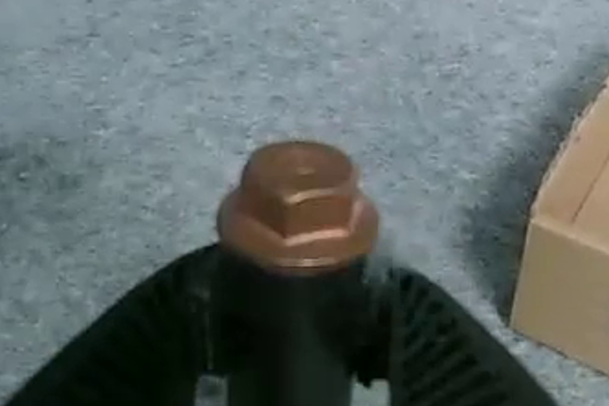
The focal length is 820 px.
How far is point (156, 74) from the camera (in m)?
0.382
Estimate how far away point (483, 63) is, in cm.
39.4
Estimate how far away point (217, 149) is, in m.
0.341
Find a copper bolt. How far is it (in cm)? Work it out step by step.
Pixel: (296, 215)
Edges: (298, 142), (298, 270)
Apparent span = 270 − 142 = 128 px
Physical span ≈ 1.7 cm
Depth = focal length × physical span ÷ apparent span = 820 × 1.7 ÷ 128 = 10.9 cm
